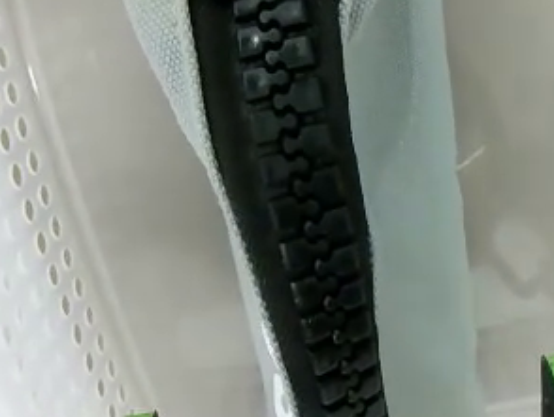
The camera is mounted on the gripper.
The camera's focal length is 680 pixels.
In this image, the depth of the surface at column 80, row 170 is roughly 23.2 centimeters.
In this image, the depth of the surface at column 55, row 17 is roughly 21.1 centimeters.
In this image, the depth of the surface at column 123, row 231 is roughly 24.0 centimeters.
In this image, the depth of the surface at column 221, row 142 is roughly 12.5 centimeters.
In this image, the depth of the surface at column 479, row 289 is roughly 24.0 centimeters.
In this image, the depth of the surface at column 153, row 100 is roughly 22.0 centimeters.
